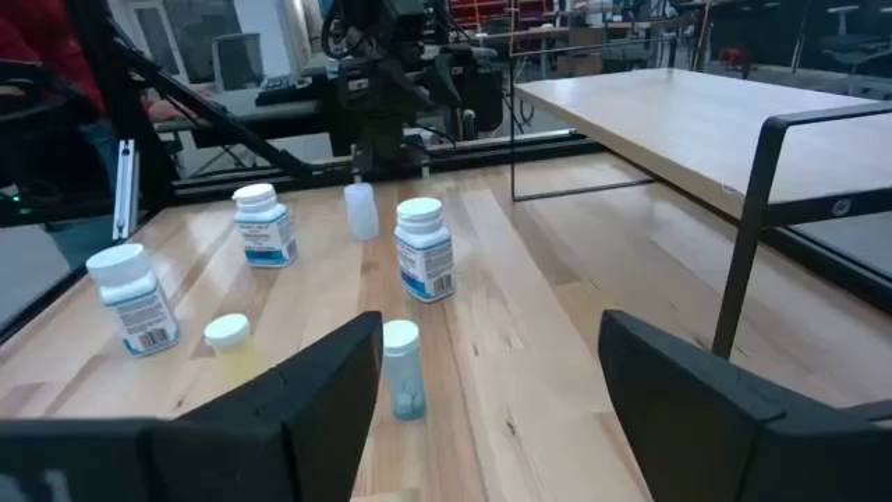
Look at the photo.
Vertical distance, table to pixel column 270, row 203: 2.7 inches.
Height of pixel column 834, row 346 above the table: 0.0 inches.
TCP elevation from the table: 6.4 inches.
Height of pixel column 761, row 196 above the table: 6.1 inches.
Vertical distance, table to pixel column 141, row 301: 2.0 inches.
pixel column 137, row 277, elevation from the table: 2.7 inches.
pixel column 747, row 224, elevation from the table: 5.5 inches.
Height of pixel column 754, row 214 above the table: 5.7 inches.
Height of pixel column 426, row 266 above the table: 1.4 inches.
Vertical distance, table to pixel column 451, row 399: 0.0 inches.
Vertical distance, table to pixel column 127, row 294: 2.3 inches.
